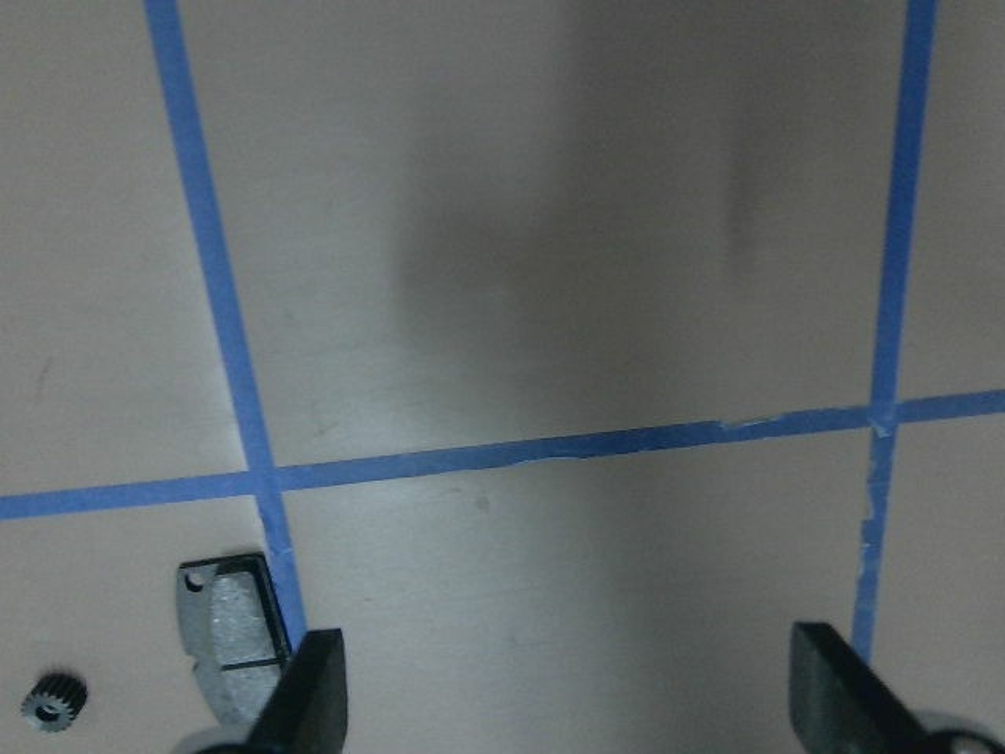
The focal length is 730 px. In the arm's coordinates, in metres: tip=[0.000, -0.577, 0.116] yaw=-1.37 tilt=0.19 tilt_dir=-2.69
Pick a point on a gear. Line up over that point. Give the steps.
Gear: at (57, 698)
Going straight down, the gripper lands at: (525, 435)
Offset right in the picture ~ -0.194 m
Offset up in the picture ~ -0.106 m
Picture right, in the arm's axes = (cos(yaw), sin(yaw)) = (cos(-1.37), sin(-1.37)) = (0.199, -0.980)
Picture up, in the arm's axes = (-sin(yaw), cos(yaw)) = (0.980, 0.199)
Move = offset right * picture right + offset up * picture up = -0.194 * (0.199, -0.980) + (-0.106) * (0.980, 0.199) = (-0.142, 0.169) m
Goal = tip + move = (0.000, -0.577) + (-0.142, 0.169) = (-0.142, -0.408) m
Distance to move = sqrt((-0.142)**2 + 0.169**2) = 0.221 m
Lined up already (within 0.02 m)? 0.221 >= 0.02, so no
